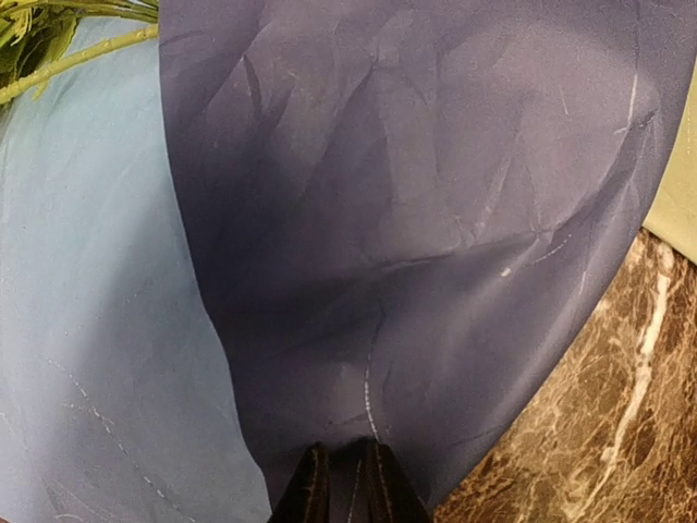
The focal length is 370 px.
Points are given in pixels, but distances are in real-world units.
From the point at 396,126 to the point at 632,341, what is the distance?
92 millimetres

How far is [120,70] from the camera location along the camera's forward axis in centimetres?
11.6

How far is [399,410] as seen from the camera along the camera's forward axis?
93 millimetres

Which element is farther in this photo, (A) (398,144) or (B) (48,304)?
(B) (48,304)

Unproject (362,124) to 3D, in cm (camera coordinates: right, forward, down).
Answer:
(0.6, 9.9, -3.8)

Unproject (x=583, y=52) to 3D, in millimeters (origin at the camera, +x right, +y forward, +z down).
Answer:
(75, 86, -65)

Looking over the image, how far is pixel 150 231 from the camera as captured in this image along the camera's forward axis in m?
0.11

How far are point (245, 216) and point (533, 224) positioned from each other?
0.255 feet

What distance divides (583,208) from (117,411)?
161mm

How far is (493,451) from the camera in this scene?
0.291ft

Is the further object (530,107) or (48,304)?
(48,304)

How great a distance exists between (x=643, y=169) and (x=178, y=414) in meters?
0.16

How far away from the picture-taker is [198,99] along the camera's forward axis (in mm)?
105

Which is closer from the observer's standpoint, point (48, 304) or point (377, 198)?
point (377, 198)

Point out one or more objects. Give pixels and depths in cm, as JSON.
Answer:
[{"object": "paper", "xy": [414, 218], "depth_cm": 9.4}]

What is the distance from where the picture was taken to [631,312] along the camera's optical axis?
0.08 metres

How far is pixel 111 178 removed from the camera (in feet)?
0.37

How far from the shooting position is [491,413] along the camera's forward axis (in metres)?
0.09
